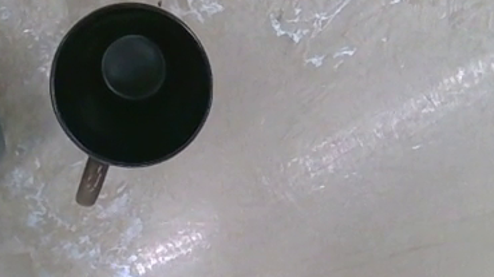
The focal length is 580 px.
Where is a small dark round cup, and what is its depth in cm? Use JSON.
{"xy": [131, 83], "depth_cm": 31.2}
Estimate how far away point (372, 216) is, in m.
0.36
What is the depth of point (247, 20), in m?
0.32
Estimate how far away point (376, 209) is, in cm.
36.2
